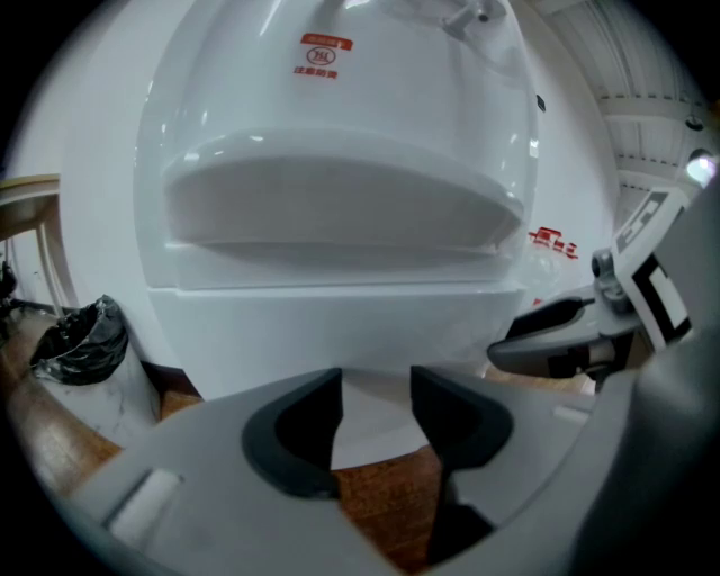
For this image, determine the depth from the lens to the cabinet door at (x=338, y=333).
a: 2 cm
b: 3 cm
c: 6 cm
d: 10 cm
d
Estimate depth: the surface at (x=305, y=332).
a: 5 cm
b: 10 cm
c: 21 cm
b
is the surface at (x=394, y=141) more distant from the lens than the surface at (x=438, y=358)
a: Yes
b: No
b
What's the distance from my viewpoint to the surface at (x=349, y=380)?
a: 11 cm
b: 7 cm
a
